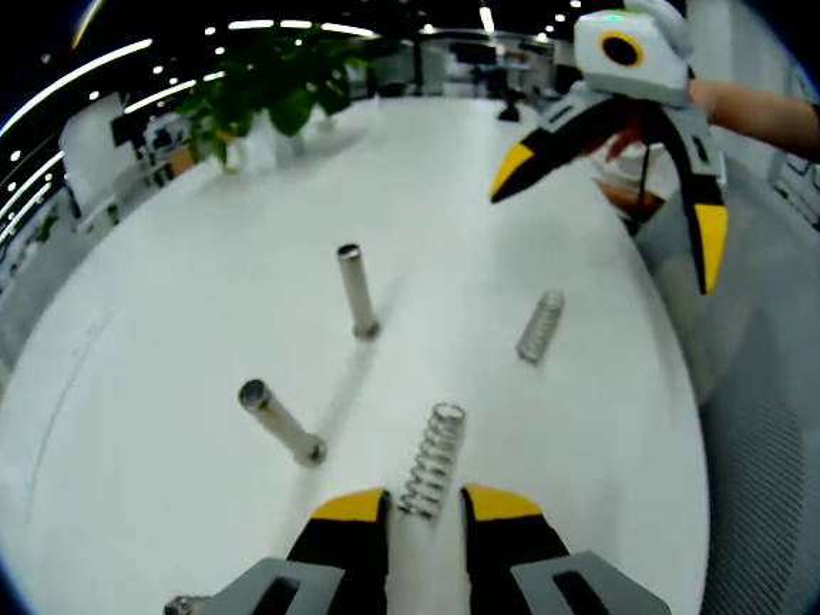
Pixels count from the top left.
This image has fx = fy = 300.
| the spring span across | 19 mm |
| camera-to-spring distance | 130 mm |
